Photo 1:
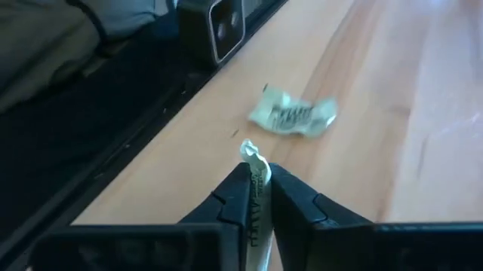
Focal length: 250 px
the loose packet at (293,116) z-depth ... 16.3 centimetres.
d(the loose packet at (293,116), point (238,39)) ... 7.8 centimetres.
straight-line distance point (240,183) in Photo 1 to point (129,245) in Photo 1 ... 5.1 centimetres.
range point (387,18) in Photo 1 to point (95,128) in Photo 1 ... 38.7 centimetres.
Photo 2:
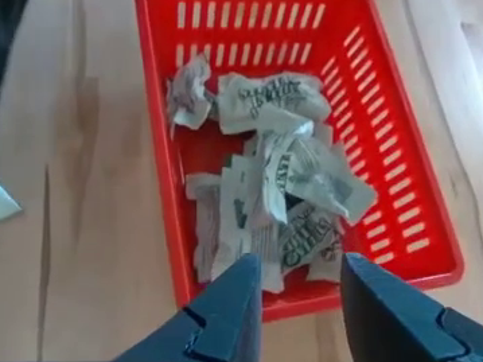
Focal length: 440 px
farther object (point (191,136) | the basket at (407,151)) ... Point (191,136).
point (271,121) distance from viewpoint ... 19.7 centimetres.
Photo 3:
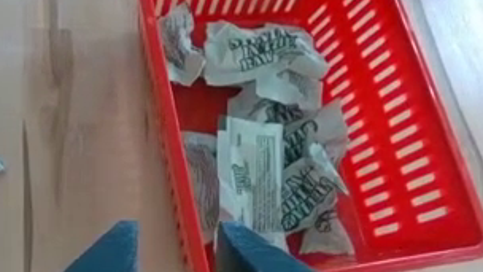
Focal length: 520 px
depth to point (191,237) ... 16.6 centimetres.
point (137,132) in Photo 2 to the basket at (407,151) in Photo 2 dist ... 13.1 centimetres.
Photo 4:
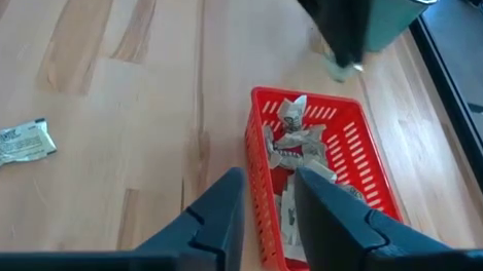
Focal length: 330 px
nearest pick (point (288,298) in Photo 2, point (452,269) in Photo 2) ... Point (452,269) in Photo 2.
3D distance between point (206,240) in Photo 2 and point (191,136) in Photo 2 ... 5.8 centimetres.
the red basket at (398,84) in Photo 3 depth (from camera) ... 23.7 centimetres.
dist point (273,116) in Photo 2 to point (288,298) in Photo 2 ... 8.1 centimetres.
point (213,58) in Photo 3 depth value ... 23.7 centimetres.
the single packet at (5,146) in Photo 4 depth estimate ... 24.1 centimetres.
